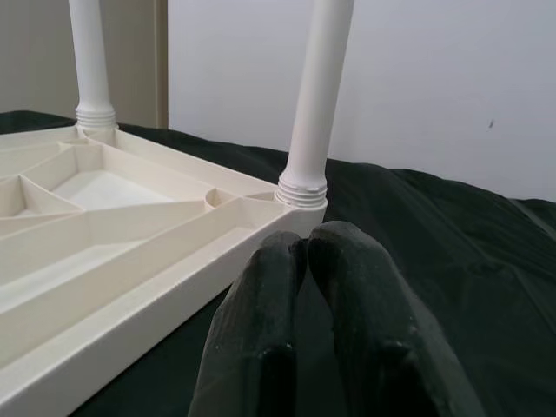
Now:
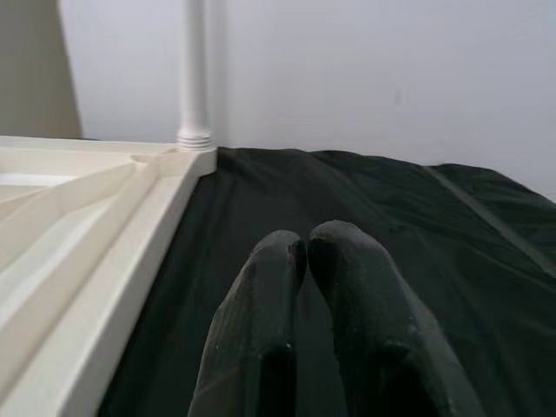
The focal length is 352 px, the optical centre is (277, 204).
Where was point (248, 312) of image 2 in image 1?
on the gripper
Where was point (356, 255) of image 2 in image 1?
on the gripper
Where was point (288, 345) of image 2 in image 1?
on the gripper
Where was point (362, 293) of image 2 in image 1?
on the gripper
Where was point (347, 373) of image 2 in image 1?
on the gripper
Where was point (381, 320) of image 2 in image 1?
on the gripper
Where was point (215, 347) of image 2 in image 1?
on the gripper
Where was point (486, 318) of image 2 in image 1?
out of view
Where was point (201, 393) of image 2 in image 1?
on the gripper
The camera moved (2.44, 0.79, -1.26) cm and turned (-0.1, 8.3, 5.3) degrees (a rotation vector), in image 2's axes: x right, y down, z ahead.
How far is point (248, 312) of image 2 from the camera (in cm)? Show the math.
Same point in image 1: it moves with the camera, so can't triangulate
Depth ≈ 6.4 cm
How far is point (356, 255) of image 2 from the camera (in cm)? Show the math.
Same point in image 1: it moves with the camera, so can't triangulate
Depth ≈ 7.5 cm
